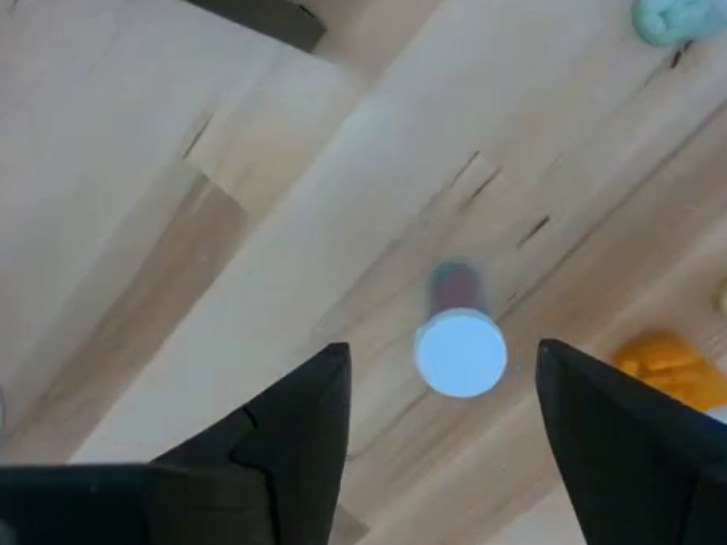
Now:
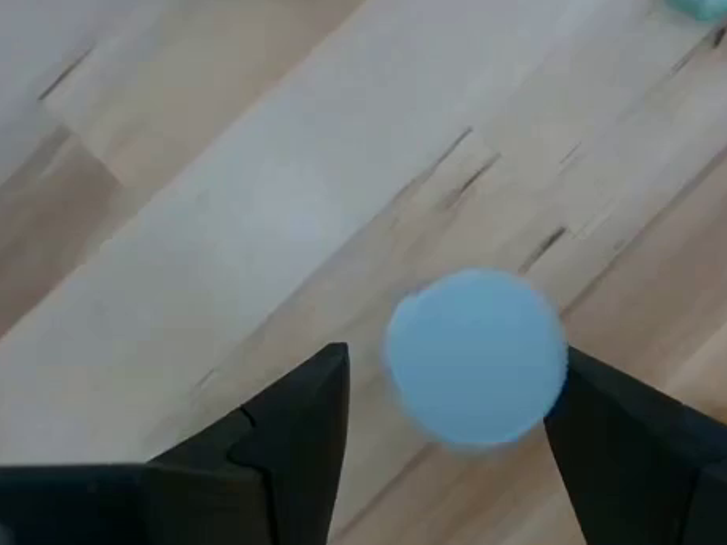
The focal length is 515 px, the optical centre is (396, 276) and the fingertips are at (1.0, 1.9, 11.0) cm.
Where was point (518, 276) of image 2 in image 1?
[515, 250]
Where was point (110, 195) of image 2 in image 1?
[237, 220]
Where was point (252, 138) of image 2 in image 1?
[326, 171]
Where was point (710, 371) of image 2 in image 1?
[651, 307]
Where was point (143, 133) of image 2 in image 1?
[254, 174]
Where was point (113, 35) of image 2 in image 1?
[224, 105]
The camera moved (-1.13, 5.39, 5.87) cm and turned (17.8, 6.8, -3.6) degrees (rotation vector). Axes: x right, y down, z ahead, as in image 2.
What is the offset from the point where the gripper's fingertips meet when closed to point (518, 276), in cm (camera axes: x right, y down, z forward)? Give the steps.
In image 1: (515, 250)
Lens distortion: small
With the camera's turn undone = (515, 250) rotated by (-17.8, -6.8, 3.6) degrees = (451, 418)
Disparity in y = 418 - 276 = 142 px
Pixels from centre = 418 - 276 = 142 px
Depth = (focal length * move down - pixels from centre * move ahead) / disparity = (515 * 5.39 - 142 * 5.87) / 142 = (2775.85 - 833.54) / 142 = 1942.31 / 142 = 13.7 cm
Right of the camera = (x - centre x) * depth / focal length = (518 - 396) * 13.7 / 515 = 3.2 cm
Down from the camera = (y - centre y) * depth / focal length = (276 - 276) * 13.7 / 515 = 0.0 cm
Offset = (right, down, depth) - fingertips = (3.2, 0.0, 13.7) - (1.0, 1.9, 11.0) = (2.2, -1.9, 2.7) cm
Between the fingers? no
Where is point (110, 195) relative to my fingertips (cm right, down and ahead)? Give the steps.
In image 1: (237, 220)
Lens distortion: small
With the camera's turn undone = (237, 220) rotated by (-17.8, -6.8, 3.6) degrees = (163, 370)
Disparity in y = 370 - 195 = 175 px
Pixels from centre = 370 - 276 = 94 px
Depth = (focal length * move down - pixels from centre * move ahead) / disparity = (515 * 5.39 - 94 * 5.87) / 175 = (2775.85 - 551.78) / 175 = 2224.07 / 175 = 12.7 cm
Right of the camera = (x - centre x) * depth / focal length = (110 - 396) * 12.7 / 515 = -7.1 cm
Down from the camera = (y - centre y) * depth / focal length = (195 - 276) * 12.7 / 515 = -2.0 cm
Offset = (right, down, depth) - fingertips = (-7.1, -2.0, 12.7) - (1.0, 1.9, 11.0) = (-8.1, -3.9, 1.7) cm
Between the fingers? no
